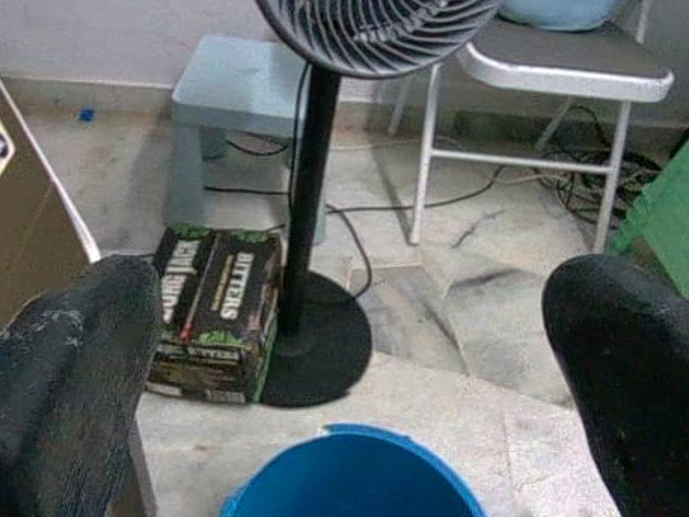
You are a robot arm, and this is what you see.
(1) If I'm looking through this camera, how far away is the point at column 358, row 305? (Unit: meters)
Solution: It's 1.067 m away.
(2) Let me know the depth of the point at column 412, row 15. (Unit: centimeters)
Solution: Somewhere near 56.8 cm.
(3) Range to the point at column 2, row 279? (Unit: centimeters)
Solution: Around 28.6 cm.
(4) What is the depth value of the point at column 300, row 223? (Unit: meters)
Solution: Approximately 0.857 m.
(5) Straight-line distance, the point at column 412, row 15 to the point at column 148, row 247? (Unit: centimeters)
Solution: 70.5 cm or so.
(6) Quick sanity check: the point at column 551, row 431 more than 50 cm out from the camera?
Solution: yes
